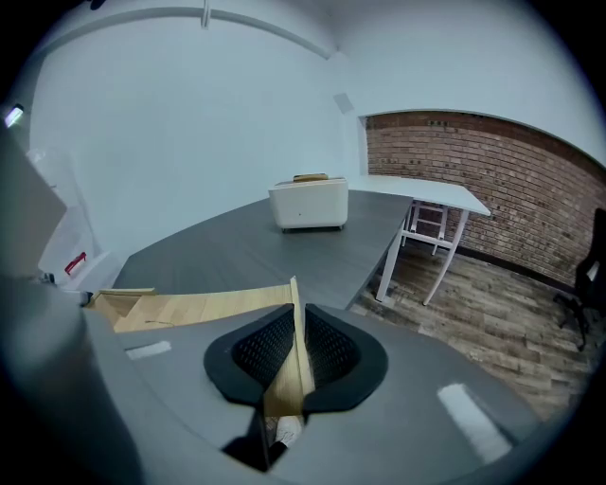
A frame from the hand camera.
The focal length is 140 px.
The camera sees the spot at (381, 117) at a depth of 1101 millimetres.
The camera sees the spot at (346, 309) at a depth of 189 millimetres.
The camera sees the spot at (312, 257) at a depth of 298 millimetres.
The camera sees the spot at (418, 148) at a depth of 1016 millimetres.
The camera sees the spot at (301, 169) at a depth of 1053 millimetres.
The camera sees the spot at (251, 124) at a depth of 689 millimetres.
